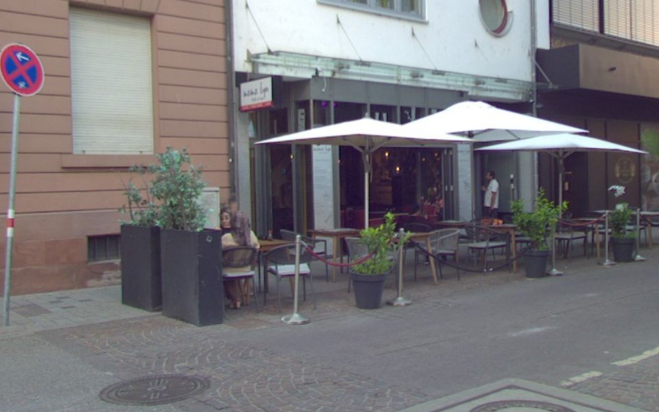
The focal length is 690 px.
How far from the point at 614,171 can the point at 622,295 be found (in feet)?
37.9

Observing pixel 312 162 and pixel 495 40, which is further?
pixel 495 40

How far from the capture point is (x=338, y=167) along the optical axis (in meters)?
13.2

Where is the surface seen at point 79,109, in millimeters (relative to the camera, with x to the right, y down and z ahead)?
(-3696, -1396, 10453)

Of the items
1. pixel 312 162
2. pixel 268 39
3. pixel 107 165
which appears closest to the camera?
pixel 107 165

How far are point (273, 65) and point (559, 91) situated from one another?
26.7ft

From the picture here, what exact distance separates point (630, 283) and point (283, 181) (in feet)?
24.0

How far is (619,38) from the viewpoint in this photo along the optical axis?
62.5 ft

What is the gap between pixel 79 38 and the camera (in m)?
10.5

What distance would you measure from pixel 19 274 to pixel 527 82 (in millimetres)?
12208

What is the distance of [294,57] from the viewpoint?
12554mm

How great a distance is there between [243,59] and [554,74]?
27.7 ft

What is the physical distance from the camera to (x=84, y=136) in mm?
10490

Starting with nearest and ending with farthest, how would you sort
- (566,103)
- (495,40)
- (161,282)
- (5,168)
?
(161,282), (5,168), (495,40), (566,103)

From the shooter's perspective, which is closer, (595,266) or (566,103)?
(595,266)

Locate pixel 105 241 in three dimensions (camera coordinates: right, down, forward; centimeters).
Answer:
(-338, 52, 1066)

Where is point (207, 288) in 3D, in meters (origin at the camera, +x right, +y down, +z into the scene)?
(-1.29, 0.86, 7.51)

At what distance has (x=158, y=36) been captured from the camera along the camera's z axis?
35.8 ft

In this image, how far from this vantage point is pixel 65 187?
33.2 feet

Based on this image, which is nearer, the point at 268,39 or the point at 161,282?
the point at 161,282

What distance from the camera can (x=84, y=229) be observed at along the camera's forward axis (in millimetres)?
10250

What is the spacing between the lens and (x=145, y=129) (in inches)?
438

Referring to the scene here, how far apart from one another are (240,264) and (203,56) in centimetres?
464
